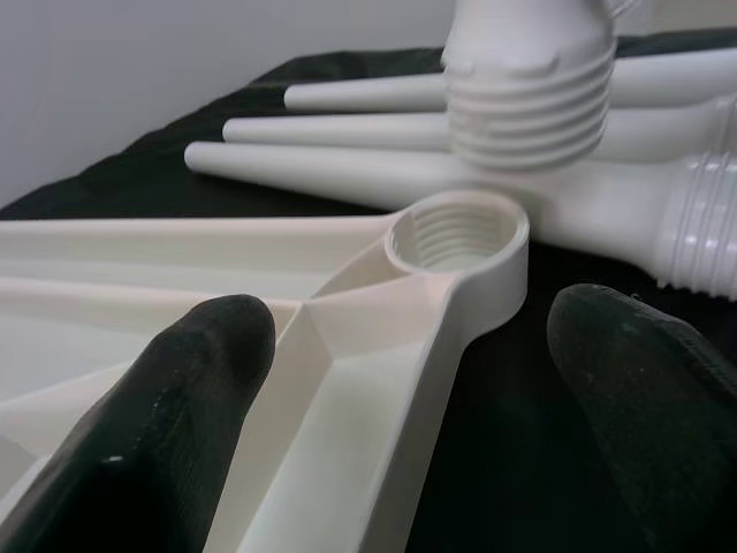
Compute the norm of the vector from the spot at pixel (442, 190) to the spot at pixel (403, 135). [cm] Answer: About 7.9 centimetres
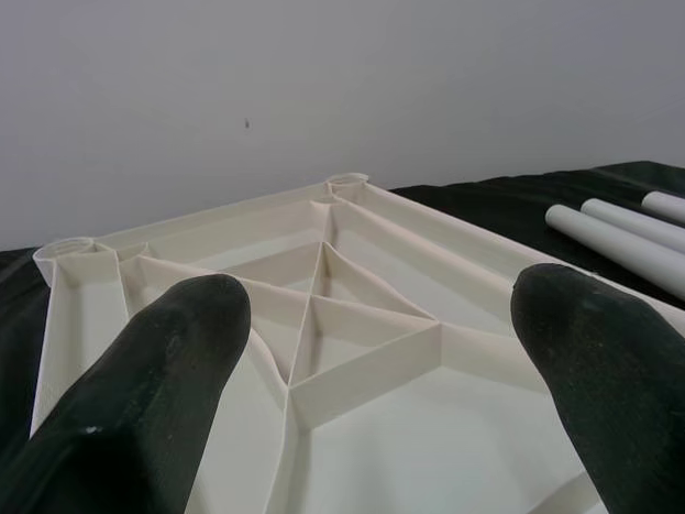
Compute the norm of the vector from the spot at pixel (198, 221) to the spot at pixel (588, 298). [cm] Answer: About 43.6 centimetres
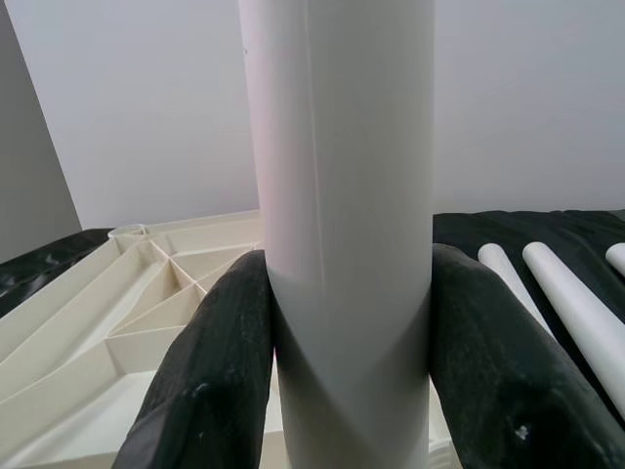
Compute the norm of the vector from the spot at pixel (549, 303) to the spot at pixel (342, 351). [cm] Answer: About 33.1 centimetres
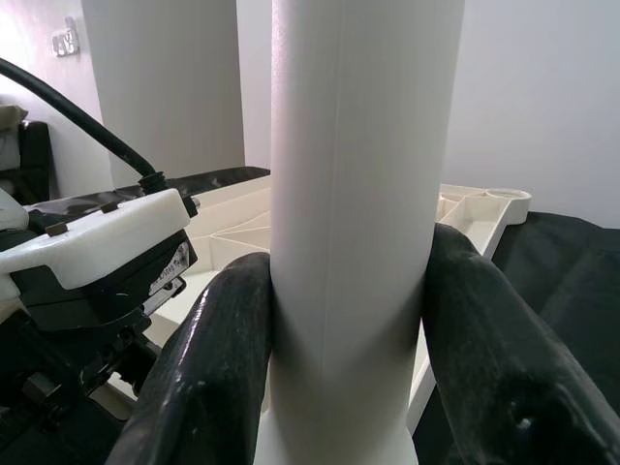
Compute the norm of the vector from the spot at pixel (378, 171) to the spot at pixel (369, 104). [cm] Answer: About 1.2 centimetres
